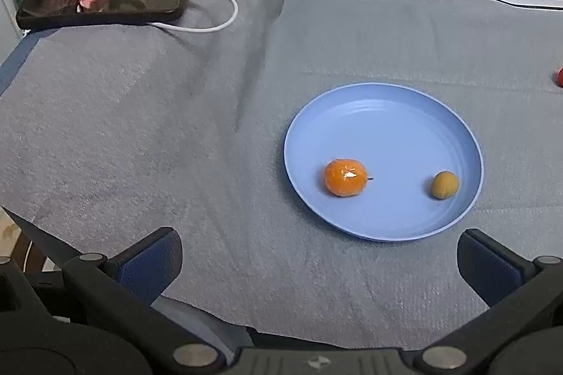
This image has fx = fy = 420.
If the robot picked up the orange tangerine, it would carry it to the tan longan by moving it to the right in the frame.
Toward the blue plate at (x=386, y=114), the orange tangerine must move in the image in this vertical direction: up.
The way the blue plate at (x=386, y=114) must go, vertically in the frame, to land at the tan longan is down.
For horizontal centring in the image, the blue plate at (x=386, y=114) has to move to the left.
